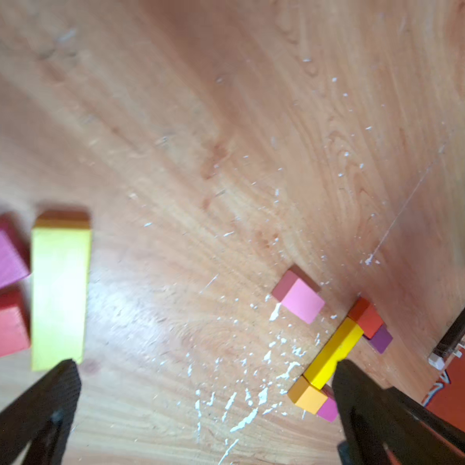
Which way should the gripper move sideways to bump into the yellow bar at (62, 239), right or left, from the camera's view?
Left.

Which way does the yellow bar travel if it's shoved inward, toward the photo's middle, right or left?
Right.

By the rule that equal-sized things look smaller with distance, which of two equal-sized objects at these positions would seem largest, the yellow bar or the magenta block at (294, 294)?
The yellow bar.

If someone said the yellow bar is farther from the camera than the magenta block at (294, 294), would they be right or wrong?
Wrong.

